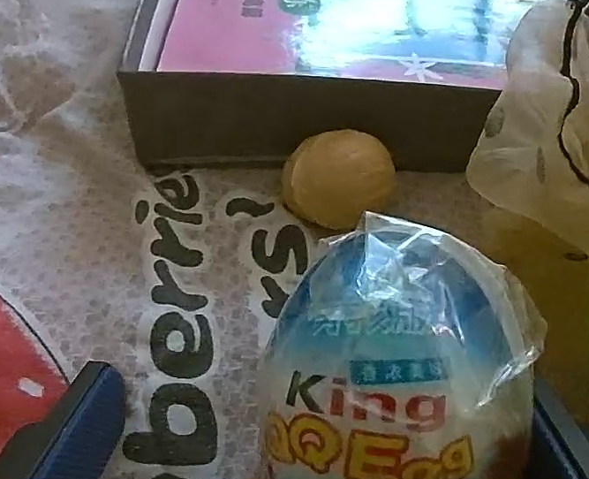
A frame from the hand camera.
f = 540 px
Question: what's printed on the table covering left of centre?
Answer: It has dark rounded lettering with pale outlines, including the letters "berrie".

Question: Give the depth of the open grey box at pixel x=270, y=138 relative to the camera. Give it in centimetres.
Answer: Roughly 16.9 cm

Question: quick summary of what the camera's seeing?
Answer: A plastic-wrapped King QQ Egg package sits near the gripper, with a small round tan object and a dark-sided box behind it on a printed covering.

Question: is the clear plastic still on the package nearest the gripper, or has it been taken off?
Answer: Still on

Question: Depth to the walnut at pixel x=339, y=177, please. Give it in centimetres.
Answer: Roughly 15.1 cm

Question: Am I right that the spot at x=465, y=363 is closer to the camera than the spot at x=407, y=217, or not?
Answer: Yes

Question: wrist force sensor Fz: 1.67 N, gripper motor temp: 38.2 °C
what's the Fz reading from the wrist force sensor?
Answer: 1.67 N

